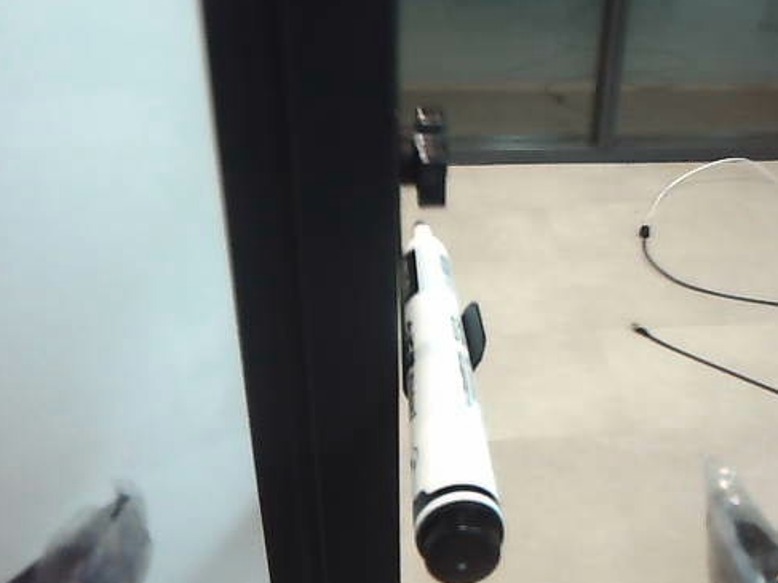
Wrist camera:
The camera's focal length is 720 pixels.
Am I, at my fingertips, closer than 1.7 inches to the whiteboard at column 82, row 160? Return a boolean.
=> false
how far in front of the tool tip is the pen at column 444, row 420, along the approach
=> about 4.2 centimetres
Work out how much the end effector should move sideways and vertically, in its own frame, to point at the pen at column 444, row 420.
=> 0.1 centimetres left, then 3.0 centimetres down
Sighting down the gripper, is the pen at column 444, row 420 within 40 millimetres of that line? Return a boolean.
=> true
